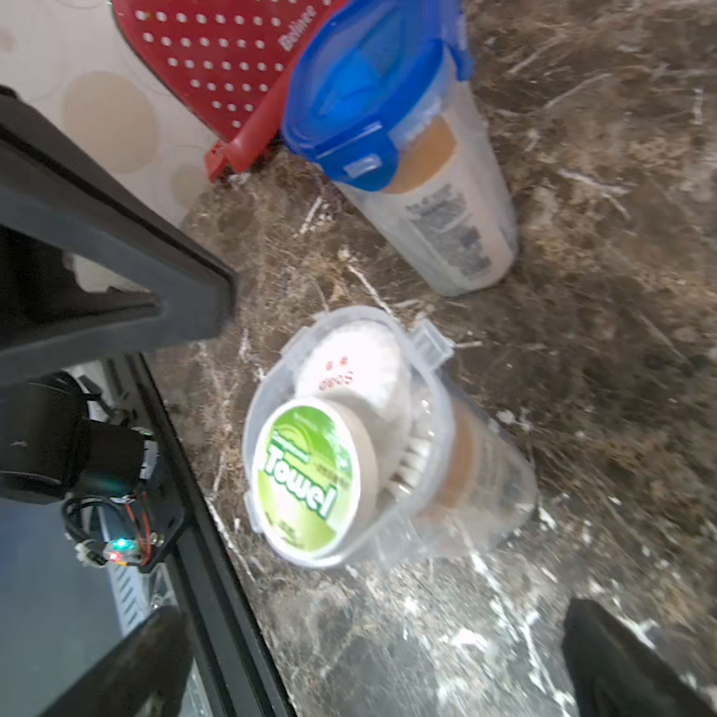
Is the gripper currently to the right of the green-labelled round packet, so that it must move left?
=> Yes
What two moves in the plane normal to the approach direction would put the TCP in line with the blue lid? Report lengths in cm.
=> left: 0.4; up: 12.0
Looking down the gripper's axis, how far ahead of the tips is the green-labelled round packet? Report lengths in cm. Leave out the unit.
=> 4.1
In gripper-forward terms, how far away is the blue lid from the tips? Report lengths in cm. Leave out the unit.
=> 15.7
